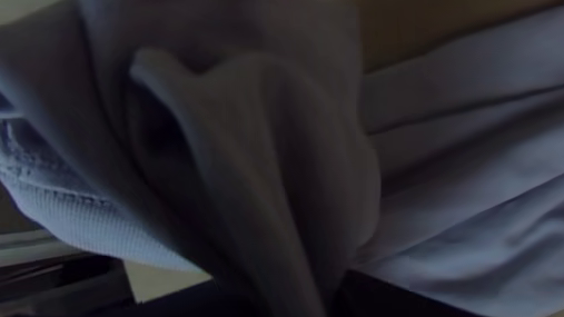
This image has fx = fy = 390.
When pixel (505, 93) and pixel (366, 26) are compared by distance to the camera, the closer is pixel (505, 93).
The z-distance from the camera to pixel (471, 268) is 23.1 centimetres.
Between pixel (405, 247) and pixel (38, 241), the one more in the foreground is pixel (405, 247).
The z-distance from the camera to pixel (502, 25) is 22.9 centimetres.
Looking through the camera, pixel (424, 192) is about 24.6 centimetres away.
